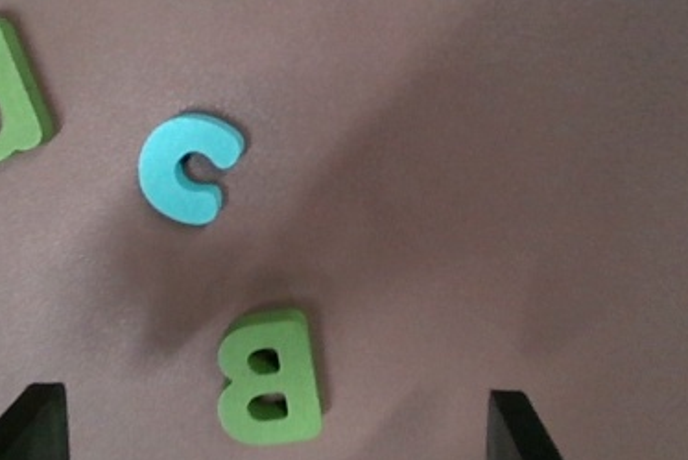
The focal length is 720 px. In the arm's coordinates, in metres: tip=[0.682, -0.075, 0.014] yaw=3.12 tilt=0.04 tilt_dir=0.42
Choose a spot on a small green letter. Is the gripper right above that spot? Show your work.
Small green letter: pixel (270, 403)
Where the gripper would land: (281, 407)
Error right in the picture ≈ -0.003 m
Error up in the picture ≈ -0.002 m
Picture right, in the arm's axes = (cos(yaw), sin(yaw)) = (cos(3.12), sin(3.12)) = (-1.000, 0.022)
Picture up, in the arm's axes = (-sin(yaw), cos(yaw)) = (-0.022, -1.000)
Move = error right · picture right + error up · picture up = -0.003 · (-1.000, 0.022) + (-0.002) · (-0.022, -1.000) = (0.003, 0.002) m
New position = tip + move = (0.682, -0.075) + (0.003, 0.002) = (0.685, -0.073) m
Length of the move = √(0.003² + 0.002²) = 0.004 m
Lined up (within 0.02 m)? 0.004 < 0.02, so yes
